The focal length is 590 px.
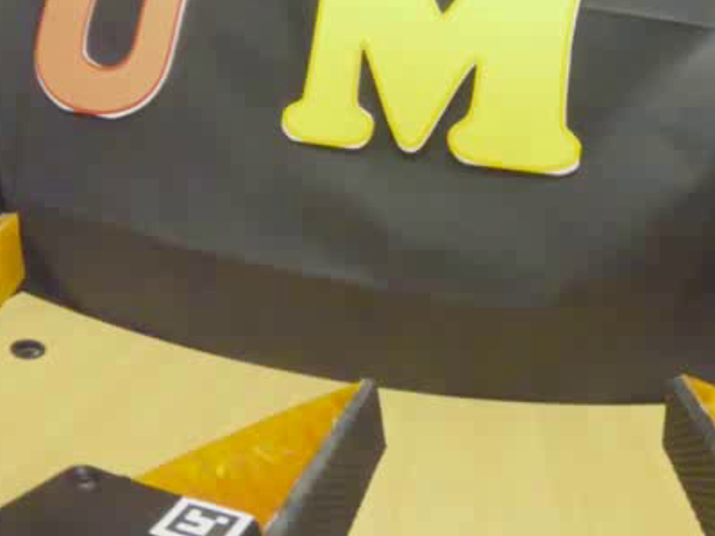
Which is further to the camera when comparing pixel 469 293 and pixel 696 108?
pixel 469 293

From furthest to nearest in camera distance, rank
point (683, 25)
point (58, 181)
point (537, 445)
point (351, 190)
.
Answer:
1. point (58, 181)
2. point (351, 190)
3. point (537, 445)
4. point (683, 25)

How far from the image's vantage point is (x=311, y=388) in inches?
28.72

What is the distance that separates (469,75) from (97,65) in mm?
551

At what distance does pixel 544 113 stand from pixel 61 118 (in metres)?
0.706

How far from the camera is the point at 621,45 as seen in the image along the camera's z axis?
0.534 metres

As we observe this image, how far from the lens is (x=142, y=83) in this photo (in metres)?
0.728

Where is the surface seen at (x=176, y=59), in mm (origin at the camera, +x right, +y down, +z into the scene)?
(-263, -294, 708)

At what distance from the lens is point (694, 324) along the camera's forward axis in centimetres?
61.5

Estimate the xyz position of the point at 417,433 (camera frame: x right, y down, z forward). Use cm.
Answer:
(5.6, 22.0, 64.4)

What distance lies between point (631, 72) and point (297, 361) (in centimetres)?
58.7

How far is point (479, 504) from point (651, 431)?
0.254m

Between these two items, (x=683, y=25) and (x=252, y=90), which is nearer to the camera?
(x=683, y=25)

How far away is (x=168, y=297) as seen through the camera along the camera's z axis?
78.5cm

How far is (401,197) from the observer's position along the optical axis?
669mm

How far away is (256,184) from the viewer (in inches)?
28.22

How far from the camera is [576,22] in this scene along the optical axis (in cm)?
54.3

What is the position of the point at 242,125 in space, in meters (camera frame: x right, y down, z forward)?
(-0.154, -0.194, 0.706)

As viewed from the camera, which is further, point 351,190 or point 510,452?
point 351,190

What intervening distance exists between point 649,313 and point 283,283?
45.3 cm

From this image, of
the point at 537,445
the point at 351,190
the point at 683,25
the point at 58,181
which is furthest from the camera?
the point at 58,181

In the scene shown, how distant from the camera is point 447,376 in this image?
2.368 ft

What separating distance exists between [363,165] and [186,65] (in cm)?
29.3
